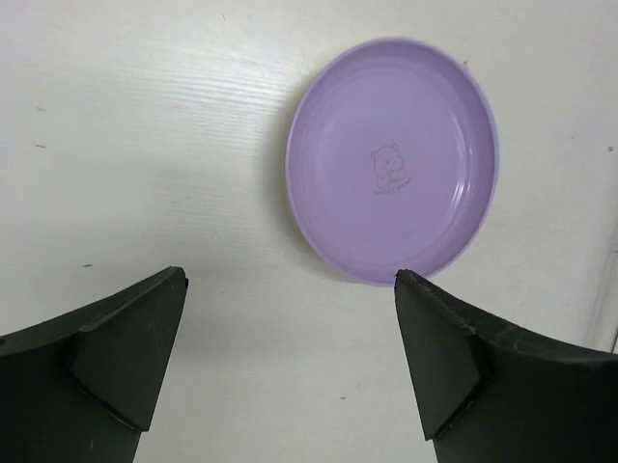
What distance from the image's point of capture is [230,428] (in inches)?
14.22

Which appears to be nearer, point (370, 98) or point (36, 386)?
point (36, 386)

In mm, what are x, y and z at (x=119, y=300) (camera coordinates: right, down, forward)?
(-51, 18, 106)

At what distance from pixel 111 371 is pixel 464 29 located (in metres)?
0.39

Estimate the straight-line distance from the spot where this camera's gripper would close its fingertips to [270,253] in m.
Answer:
0.19

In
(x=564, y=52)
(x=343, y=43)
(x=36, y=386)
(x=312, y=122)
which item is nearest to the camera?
(x=36, y=386)

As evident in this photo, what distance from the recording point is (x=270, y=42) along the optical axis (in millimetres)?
307

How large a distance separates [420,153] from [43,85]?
304 mm

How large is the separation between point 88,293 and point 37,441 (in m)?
0.27

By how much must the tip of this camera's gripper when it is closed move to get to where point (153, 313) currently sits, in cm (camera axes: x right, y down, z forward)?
(-4.2, 0.8, -2.9)

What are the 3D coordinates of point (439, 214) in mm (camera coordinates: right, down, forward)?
(128, -19, 352)

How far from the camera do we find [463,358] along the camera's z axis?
85 millimetres

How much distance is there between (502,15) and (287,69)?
21.6 cm

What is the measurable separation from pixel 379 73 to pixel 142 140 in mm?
198

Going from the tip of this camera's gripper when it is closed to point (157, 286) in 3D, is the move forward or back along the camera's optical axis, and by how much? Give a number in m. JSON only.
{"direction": "back", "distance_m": 0.026}

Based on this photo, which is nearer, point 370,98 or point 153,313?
point 153,313

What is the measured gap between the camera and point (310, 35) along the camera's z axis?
0.31m

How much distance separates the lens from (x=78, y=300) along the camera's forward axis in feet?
1.01

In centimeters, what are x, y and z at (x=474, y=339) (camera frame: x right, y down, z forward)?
(3.6, 2.2, 7.9)

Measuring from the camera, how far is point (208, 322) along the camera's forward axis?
337mm

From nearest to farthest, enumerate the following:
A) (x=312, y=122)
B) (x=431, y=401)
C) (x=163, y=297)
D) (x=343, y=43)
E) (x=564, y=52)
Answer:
(x=431, y=401) < (x=163, y=297) < (x=312, y=122) < (x=343, y=43) < (x=564, y=52)

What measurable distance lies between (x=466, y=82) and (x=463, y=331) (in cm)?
29.8

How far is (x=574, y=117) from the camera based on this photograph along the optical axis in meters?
0.39

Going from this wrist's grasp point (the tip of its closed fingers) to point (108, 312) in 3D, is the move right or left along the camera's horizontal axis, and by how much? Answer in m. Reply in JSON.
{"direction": "left", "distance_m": 0.045}

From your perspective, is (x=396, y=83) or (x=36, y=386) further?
(x=396, y=83)

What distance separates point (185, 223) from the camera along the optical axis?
317 mm

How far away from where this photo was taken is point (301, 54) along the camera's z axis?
31.4cm
